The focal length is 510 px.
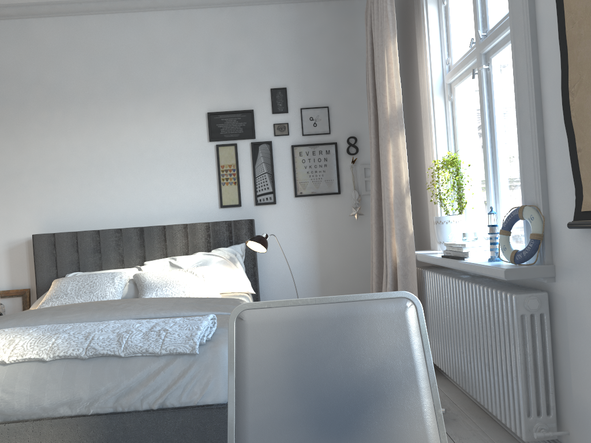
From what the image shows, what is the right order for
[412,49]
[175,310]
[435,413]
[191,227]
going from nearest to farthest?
1. [435,413]
2. [175,310]
3. [412,49]
4. [191,227]

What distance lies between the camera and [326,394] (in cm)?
106

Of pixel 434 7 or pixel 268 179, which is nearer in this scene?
pixel 434 7

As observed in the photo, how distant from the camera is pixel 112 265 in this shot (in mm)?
3883

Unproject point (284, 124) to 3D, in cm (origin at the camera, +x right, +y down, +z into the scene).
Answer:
(-9, -85, 408)

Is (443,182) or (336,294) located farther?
(336,294)

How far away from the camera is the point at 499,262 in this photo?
2.12 meters

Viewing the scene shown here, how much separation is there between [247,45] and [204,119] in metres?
0.68

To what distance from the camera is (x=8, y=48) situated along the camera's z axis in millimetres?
4017

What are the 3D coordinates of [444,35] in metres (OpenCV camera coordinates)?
(0.89, -1.17, 3.06)

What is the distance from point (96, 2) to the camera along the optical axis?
3950mm

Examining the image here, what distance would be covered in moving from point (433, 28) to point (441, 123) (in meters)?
0.58

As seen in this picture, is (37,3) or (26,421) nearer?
(26,421)

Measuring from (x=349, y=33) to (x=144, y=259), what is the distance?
241 cm

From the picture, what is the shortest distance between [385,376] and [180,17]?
3.76 metres

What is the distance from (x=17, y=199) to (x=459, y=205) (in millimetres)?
3314

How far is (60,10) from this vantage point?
3968 mm

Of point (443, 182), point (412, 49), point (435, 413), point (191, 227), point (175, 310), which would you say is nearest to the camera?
point (435, 413)

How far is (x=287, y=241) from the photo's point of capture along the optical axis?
161 inches

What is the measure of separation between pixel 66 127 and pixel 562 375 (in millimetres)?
3772

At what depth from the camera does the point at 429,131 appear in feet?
10.3

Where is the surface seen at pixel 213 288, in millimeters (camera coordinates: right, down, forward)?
(-537, 378, 3340)

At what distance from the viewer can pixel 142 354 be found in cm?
190
